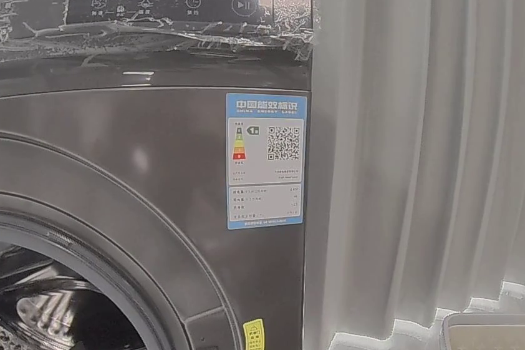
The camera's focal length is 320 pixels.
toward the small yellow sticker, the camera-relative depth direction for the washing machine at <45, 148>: farther
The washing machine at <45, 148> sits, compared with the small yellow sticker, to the left in the photo.
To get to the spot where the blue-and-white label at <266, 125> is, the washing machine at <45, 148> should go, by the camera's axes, 6.4 inches to the right, 0.8 inches up and 2.2 inches forward.
